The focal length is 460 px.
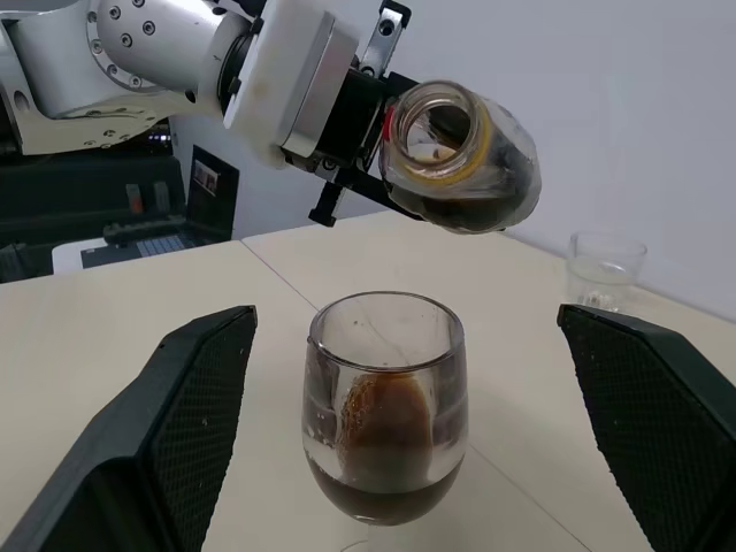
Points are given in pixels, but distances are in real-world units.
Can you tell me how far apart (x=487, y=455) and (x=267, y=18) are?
31.5 cm

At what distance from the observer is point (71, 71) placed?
0.21 meters

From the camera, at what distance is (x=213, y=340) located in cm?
7.8

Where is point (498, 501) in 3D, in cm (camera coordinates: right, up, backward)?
(9.0, -15.5, -30.1)

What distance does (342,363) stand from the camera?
178 millimetres

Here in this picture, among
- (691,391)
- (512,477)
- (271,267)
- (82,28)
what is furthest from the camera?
(271,267)

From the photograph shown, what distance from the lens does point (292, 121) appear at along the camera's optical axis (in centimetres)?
16.1

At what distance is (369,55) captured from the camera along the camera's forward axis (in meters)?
0.19

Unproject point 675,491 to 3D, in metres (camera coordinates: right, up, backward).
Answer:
(0.046, -0.033, -0.066)

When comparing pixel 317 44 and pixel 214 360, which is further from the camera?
pixel 317 44

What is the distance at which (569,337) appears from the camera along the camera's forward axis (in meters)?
0.10

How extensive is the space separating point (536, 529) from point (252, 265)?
1.604 ft

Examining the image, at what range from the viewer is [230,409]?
0.277 feet

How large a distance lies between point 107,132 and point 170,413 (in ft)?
0.76

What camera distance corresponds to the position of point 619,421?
0.08 metres

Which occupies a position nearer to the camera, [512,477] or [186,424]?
[186,424]

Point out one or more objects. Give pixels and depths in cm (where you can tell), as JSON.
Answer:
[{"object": "bottle", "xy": [466, 155], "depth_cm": 14.4}, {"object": "drink", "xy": [478, 209]}, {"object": "short clear tumbler", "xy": [603, 270]}]
